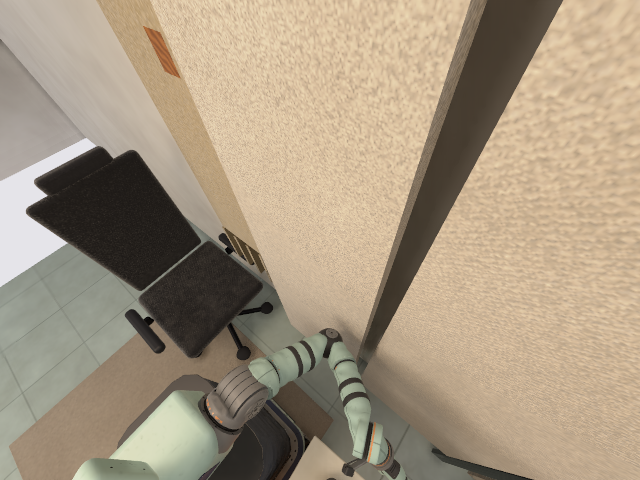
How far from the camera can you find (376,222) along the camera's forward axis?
0.404 metres

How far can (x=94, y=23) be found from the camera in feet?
3.137

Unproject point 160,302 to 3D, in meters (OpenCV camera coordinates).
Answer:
(-0.875, 0.343, 1.485)

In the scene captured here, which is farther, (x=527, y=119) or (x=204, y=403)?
(x=204, y=403)

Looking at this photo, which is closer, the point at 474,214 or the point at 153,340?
the point at 474,214

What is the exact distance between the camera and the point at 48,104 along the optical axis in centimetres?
293.5

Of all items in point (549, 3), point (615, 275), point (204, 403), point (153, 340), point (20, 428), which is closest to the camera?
point (615, 275)

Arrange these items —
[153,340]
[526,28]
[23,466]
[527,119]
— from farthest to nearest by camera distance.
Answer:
[23,466], [153,340], [526,28], [527,119]

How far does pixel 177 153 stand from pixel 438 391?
147.3cm

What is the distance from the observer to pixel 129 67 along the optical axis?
1.018 metres

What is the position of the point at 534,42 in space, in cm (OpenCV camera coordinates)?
(22.6, -20.8, 28.5)

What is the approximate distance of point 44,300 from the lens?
6.925 ft

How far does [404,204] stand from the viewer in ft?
1.118

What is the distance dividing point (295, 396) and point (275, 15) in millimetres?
1824

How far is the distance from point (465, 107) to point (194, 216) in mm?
2208

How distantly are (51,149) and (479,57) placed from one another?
4.421 m

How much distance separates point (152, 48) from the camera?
54.6cm

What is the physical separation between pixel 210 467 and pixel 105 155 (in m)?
1.139

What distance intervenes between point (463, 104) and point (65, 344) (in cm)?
268.1

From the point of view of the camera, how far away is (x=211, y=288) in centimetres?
151.9

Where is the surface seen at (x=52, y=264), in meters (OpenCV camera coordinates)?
(-2.272, 0.208, 2.298)

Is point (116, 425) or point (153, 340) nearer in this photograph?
point (153, 340)

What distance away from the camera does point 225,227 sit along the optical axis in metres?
1.187
